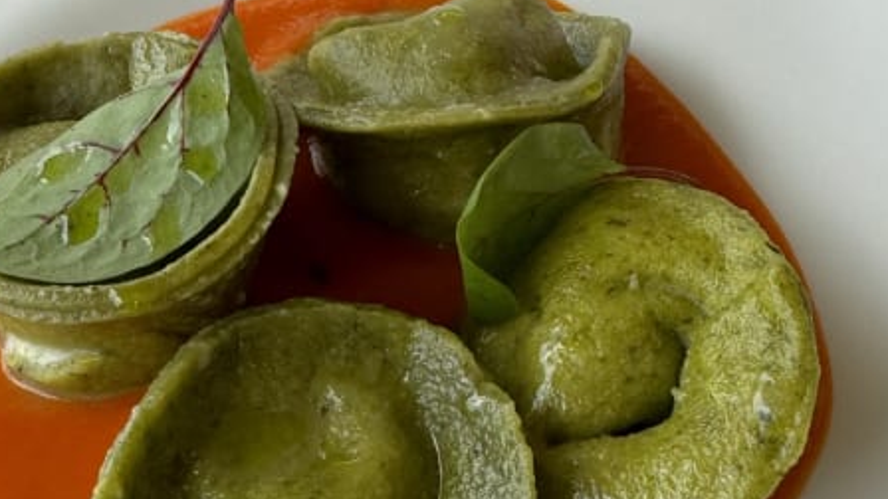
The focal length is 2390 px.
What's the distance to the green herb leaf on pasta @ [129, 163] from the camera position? 279 millimeters
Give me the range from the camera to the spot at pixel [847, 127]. 311 millimeters
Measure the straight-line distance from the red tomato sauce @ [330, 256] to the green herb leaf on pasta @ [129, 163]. 43 millimeters
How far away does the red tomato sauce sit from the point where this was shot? 314 millimeters
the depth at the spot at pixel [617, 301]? 285 millimeters
